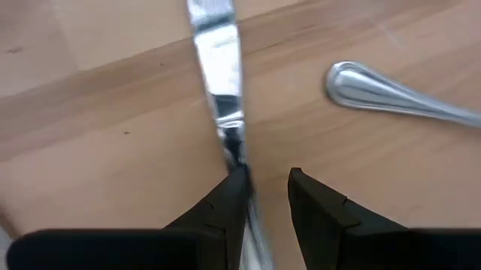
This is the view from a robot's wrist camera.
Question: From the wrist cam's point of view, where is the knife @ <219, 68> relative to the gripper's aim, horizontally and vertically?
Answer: left 2.1 centimetres; up 4.7 centimetres

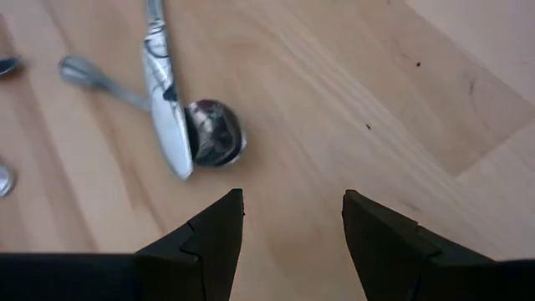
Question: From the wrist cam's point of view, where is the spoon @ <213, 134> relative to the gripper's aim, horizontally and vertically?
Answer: left 4.0 centimetres; up 1.4 centimetres

